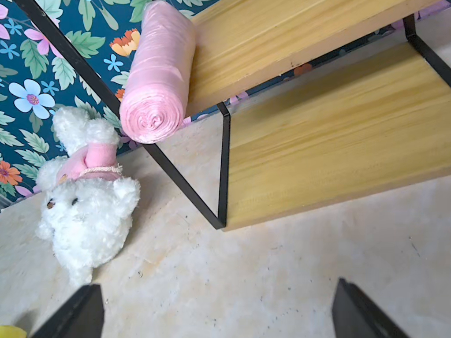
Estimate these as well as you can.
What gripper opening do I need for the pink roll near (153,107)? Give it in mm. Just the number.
44
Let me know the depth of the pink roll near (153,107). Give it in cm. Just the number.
20.6
